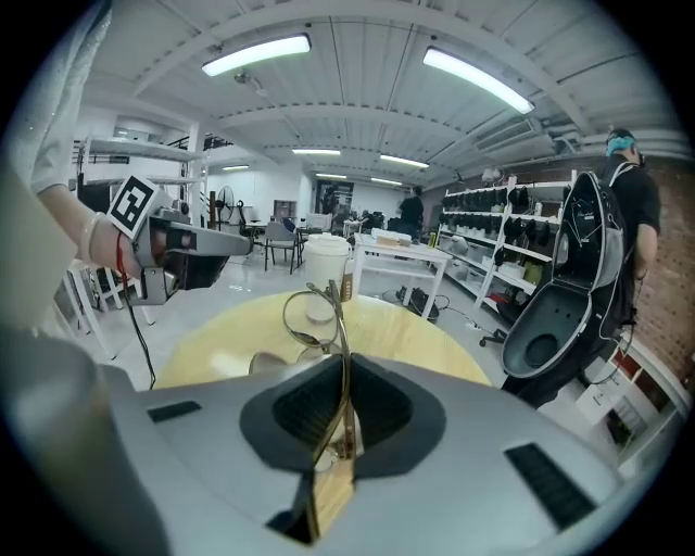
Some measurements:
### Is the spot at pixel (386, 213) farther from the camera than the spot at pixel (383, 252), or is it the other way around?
spot at pixel (386, 213)

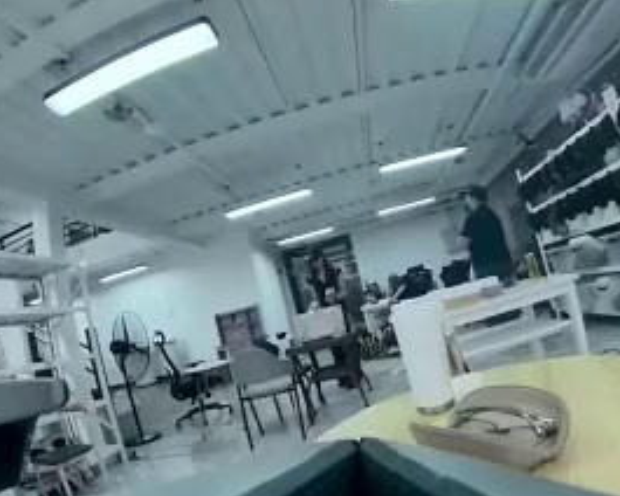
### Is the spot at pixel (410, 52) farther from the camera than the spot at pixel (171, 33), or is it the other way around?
spot at pixel (410, 52)

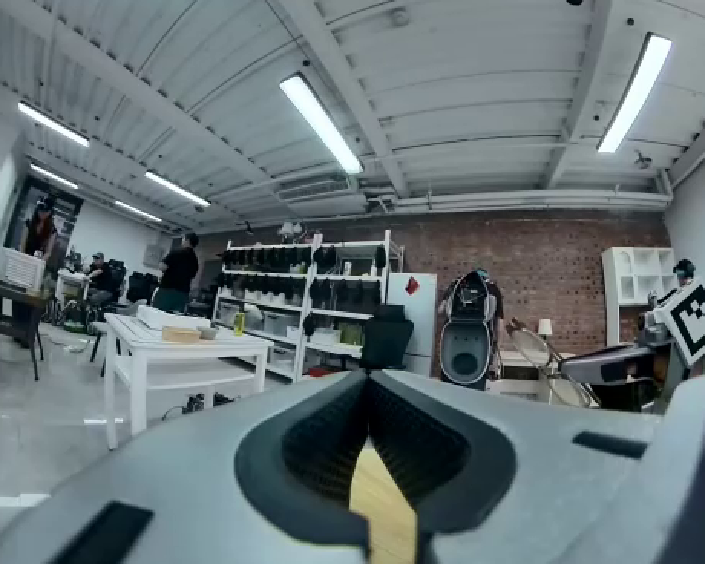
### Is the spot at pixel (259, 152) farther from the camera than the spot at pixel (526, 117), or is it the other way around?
spot at pixel (259, 152)

